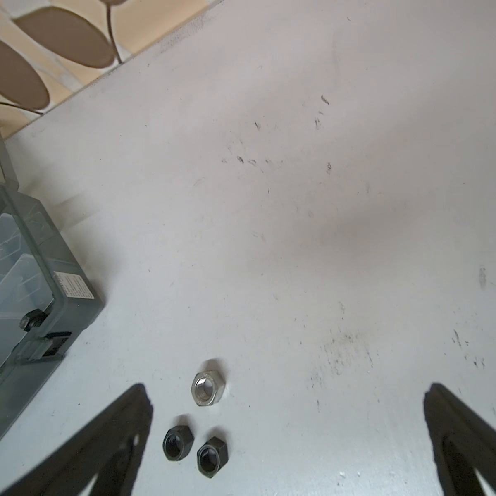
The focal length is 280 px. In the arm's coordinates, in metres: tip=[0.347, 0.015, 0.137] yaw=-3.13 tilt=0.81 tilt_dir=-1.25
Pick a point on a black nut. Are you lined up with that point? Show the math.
Black nut: at (177, 443)
Spot straight below the gripper: (336, 365)
Offset right in the picture ~ -0.136 m
Offset up in the picture ~ -0.061 m
Picture right, in the arm's axes = (cos(yaw), sin(yaw)) = (cos(-3.13), sin(-3.13)) = (-1.000, -0.012)
Picture up, in the arm's axes = (-sin(yaw), cos(yaw)) = (0.012, -1.000)
Move = offset right * picture right + offset up * picture up = -0.136 * (-1.000, -0.012) + (-0.061) * (0.012, -1.000) = (0.135, 0.063) m
Target = tip + move = (0.347, 0.015) + (0.135, 0.063) = (0.482, 0.078) m
Length of the move = sqrt(0.135**2 + 0.063**2) = 0.149 m
Lined up (within 0.02 m)? 0.149 >= 0.02, so no
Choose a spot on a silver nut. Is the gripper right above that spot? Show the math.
Silver nut: at (207, 388)
Spot straight below the gripper: (336, 365)
Offset right in the picture ~ -0.111 m
Offset up in the picture ~ -0.021 m
Picture right, in the arm's axes = (cos(yaw), sin(yaw)) = (cos(-3.13), sin(-3.13)) = (-1.000, -0.012)
Picture up, in the arm's axes = (-sin(yaw), cos(yaw)) = (0.012, -1.000)
Move = offset right * picture right + offset up * picture up = -0.111 * (-1.000, -0.012) + (-0.021) * (0.012, -1.000) = (0.111, 0.022) m
Target = tip + move = (0.347, 0.015) + (0.111, 0.022) = (0.458, 0.037) m
Length of the move = sqrt(0.111**2 + 0.022**2) = 0.113 m
Lined up (within 0.02 m)? 0.113 >= 0.02, so no
